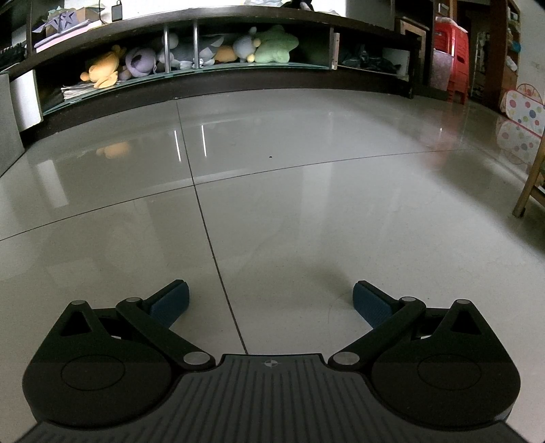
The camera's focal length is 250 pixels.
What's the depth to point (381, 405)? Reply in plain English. Looking through the camera, point (381, 405) is about 0.042 meters away.
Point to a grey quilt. I can't spot any grey quilt.
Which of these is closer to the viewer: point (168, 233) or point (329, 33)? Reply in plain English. The nearer to the camera, of point (168, 233) and point (329, 33), is point (168, 233).
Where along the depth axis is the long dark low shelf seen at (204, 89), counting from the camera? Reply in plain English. The long dark low shelf seen at (204, 89) is at a depth of 0.724 meters.
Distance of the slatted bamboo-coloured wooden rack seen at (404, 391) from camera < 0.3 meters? There isn't a slatted bamboo-coloured wooden rack in this view.
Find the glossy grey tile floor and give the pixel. (290, 211)
